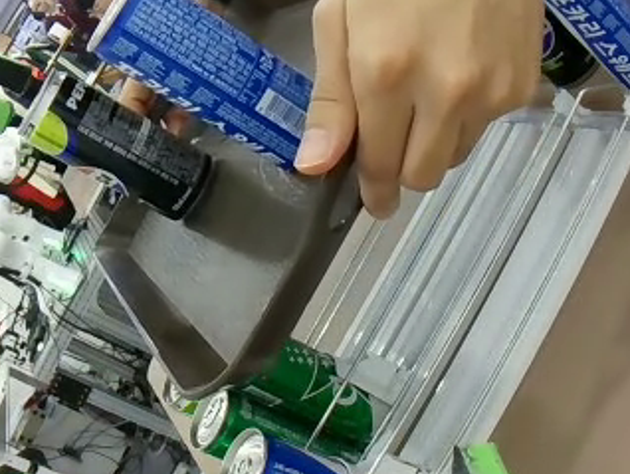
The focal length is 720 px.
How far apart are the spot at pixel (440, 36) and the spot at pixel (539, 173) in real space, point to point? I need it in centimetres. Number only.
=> 28.2
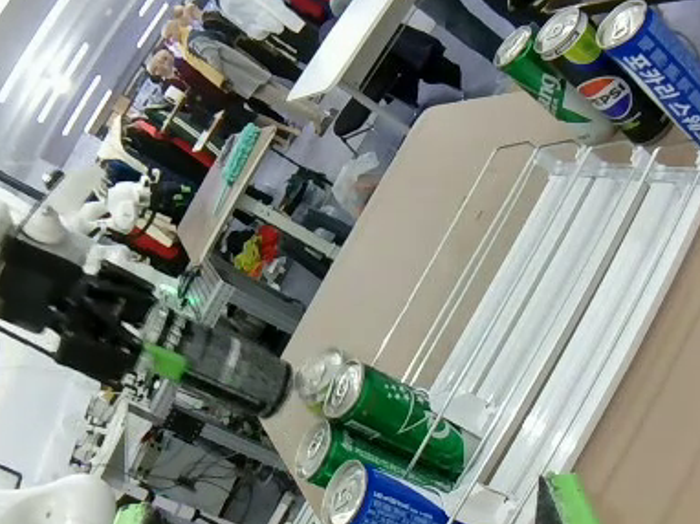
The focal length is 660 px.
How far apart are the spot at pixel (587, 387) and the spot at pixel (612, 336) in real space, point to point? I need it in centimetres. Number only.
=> 4.5
